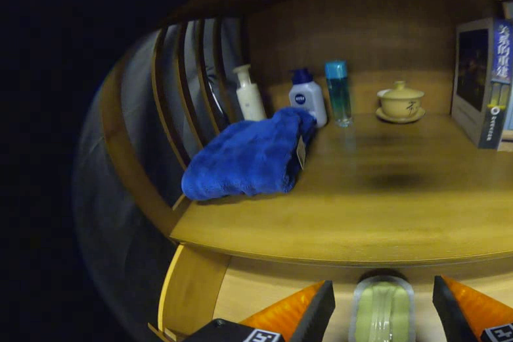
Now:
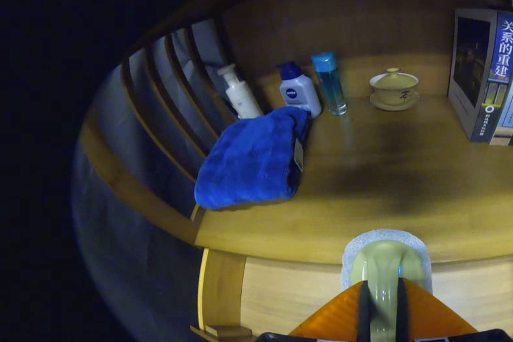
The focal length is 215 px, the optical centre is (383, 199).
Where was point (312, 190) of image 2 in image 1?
[311, 187]
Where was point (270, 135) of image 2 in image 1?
[275, 125]
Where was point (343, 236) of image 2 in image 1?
[343, 230]
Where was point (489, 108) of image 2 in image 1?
[494, 109]
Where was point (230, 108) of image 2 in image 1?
[237, 108]
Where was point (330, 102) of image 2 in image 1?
[336, 114]
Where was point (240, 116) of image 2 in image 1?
[246, 117]
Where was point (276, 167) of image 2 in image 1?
[277, 151]
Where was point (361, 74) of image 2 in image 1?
[369, 90]
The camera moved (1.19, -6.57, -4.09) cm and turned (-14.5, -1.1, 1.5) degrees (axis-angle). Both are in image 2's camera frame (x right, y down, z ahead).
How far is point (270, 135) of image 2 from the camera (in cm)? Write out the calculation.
In image 1: (275, 125)
Lens distortion: too large to triangulate
Depth ≈ 25.5 cm
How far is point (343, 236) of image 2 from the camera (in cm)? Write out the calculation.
In image 1: (343, 230)
Lens distortion: too large to triangulate
Depth ≈ 24.6 cm
